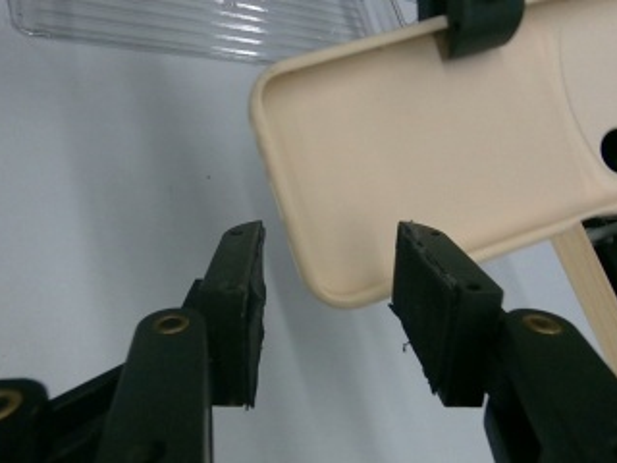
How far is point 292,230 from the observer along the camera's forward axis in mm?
129

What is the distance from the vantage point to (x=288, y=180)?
0.435 ft

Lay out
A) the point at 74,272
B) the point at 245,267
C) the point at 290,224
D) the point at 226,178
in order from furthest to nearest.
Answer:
1. the point at 226,178
2. the point at 74,272
3. the point at 290,224
4. the point at 245,267

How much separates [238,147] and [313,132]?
0.398ft

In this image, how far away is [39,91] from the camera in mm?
206

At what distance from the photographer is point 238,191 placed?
23.7cm

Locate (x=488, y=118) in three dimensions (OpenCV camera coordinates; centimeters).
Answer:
(6.3, -4.0, 14.9)

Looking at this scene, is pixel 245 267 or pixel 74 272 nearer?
pixel 245 267

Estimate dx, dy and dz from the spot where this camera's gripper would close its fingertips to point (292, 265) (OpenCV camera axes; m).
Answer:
(-0.014, 0.013, 0.123)

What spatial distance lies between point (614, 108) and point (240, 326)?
164 mm

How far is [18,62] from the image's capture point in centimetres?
20.6

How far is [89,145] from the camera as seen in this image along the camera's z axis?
8.16 inches

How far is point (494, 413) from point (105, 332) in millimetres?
165

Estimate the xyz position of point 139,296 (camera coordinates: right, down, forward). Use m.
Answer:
(-0.079, 0.030, 0.193)

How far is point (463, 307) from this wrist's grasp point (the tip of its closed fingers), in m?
0.05

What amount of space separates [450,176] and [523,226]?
0.03m

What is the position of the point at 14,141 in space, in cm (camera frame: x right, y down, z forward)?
(-13.9, -4.2, 19.2)

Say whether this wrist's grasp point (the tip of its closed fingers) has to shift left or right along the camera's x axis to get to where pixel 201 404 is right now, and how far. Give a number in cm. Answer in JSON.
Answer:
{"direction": "left", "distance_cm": 1.8}

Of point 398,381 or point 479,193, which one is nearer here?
point 479,193

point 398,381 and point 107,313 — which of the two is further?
point 398,381

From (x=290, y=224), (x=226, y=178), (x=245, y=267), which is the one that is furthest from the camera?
(x=226, y=178)

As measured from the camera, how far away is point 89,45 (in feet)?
0.74

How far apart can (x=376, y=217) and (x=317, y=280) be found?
30 millimetres

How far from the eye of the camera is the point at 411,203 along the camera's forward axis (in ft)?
0.47

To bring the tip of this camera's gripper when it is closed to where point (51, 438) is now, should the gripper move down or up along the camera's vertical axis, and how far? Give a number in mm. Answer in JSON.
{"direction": "down", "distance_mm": 23}

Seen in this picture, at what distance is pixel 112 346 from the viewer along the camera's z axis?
7.12 inches

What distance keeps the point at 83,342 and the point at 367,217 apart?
13.3cm
